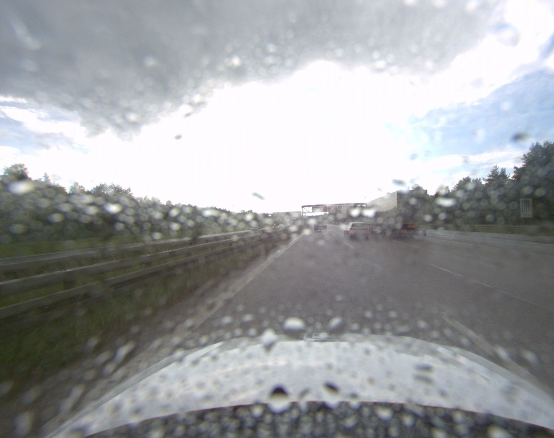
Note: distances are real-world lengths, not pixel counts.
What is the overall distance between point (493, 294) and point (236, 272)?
23.2 feet

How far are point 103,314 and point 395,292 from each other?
17.4 ft

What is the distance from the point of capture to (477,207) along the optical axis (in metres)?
58.3

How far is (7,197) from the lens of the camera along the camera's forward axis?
5660 centimetres

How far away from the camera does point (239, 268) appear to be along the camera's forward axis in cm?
1057

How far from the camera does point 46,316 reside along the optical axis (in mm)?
4043

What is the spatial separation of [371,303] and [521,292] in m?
3.31

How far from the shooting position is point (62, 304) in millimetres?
4329

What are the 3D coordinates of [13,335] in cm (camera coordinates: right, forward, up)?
(-281, 366, -125)

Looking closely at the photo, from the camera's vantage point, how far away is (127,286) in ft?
17.7

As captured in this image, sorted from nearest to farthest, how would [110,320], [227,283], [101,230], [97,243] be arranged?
[110,320] < [227,283] < [97,243] < [101,230]

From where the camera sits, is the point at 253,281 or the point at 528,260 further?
the point at 528,260

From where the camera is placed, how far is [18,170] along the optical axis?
57501 millimetres

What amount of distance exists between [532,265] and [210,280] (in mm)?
10042

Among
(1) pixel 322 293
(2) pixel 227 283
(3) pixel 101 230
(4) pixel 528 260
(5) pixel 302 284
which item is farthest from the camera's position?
(3) pixel 101 230

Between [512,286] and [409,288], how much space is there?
2.33 meters

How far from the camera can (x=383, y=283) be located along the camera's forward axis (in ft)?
23.2

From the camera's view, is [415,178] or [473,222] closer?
[415,178]

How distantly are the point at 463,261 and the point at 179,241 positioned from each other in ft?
36.8

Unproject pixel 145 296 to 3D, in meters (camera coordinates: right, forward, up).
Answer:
(-2.33, 5.82, -1.39)

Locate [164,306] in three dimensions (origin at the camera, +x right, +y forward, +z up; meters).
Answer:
(-2.01, 5.78, -1.57)

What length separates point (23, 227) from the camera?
174ft
